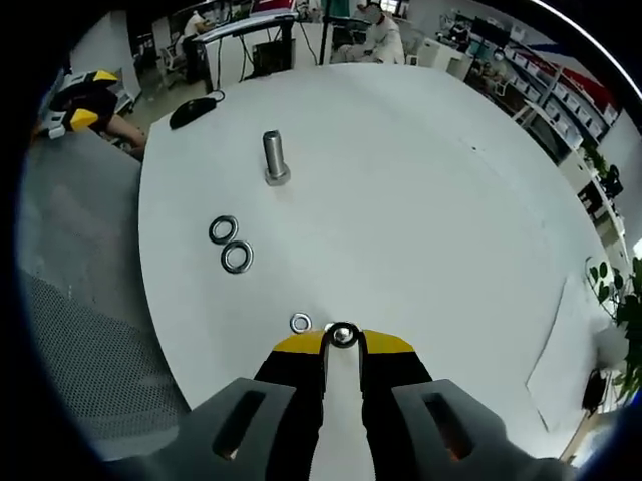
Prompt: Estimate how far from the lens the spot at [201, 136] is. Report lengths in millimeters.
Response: 288 millimeters.

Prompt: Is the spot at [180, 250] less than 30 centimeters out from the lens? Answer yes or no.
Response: Yes.

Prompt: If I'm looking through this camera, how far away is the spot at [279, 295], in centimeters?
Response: 18.6 centimeters.

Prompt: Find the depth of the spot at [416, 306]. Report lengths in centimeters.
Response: 19.2 centimeters.

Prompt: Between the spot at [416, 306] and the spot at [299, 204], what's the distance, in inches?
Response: 6.5 inches.

